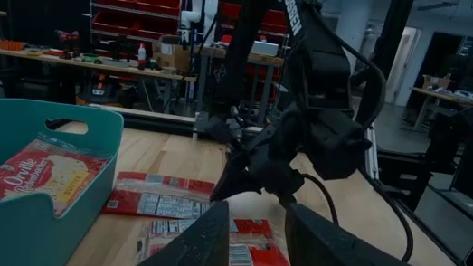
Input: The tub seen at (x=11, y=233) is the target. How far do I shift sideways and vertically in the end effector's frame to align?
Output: 17.8 centimetres left, then 6.7 centimetres down
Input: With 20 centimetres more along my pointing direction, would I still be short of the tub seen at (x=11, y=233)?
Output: Nope
